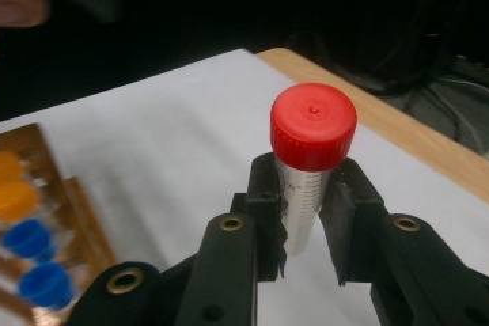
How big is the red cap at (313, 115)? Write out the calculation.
True size ≈ 1.9 cm
Opposite edges: (313, 83), (313, 170)
Apparent size = 170 - 83 = 87 px
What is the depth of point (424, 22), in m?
1.336
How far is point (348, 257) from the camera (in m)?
0.077
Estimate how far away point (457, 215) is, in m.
0.298
